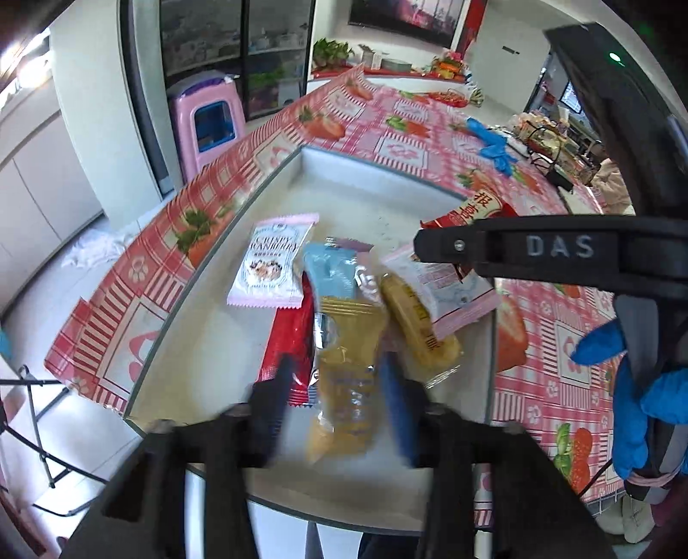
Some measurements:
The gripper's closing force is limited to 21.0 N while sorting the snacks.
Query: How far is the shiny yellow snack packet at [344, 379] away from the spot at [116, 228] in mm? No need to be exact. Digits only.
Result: 1260
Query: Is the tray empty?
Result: No
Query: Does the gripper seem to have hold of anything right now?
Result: No, its jaws look open
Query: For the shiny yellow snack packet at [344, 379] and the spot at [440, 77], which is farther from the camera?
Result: spot at [440, 77]
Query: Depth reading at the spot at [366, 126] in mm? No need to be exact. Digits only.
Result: 365
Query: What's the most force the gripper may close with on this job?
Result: 21.0 N
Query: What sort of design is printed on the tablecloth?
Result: It has red and pink checks and stripes with strawberries and flowers.
